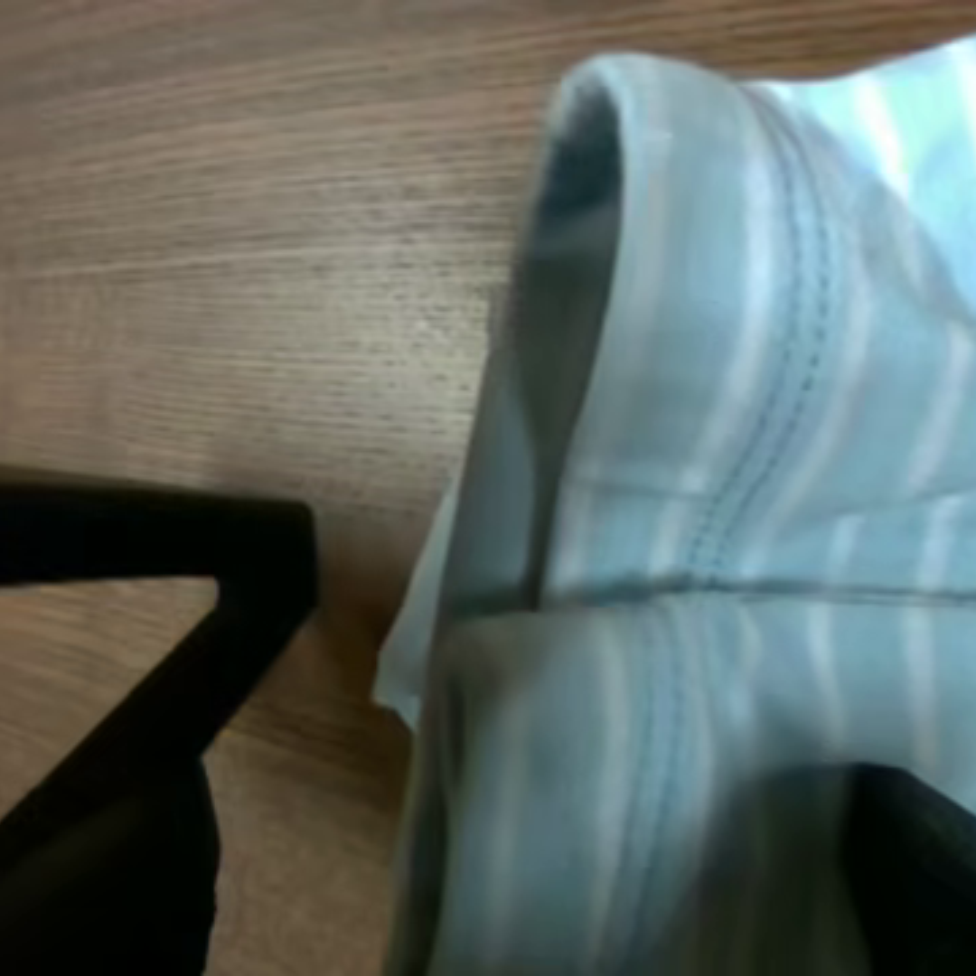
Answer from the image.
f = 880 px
To line up with the striped fabric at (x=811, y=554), the gripper must shift right.
The approach-axis offset between the TCP and the striped fabric is 0.011 metres.
Judging by the wrist camera, the tool tip reaches alignment with the striped fabric by moving up.
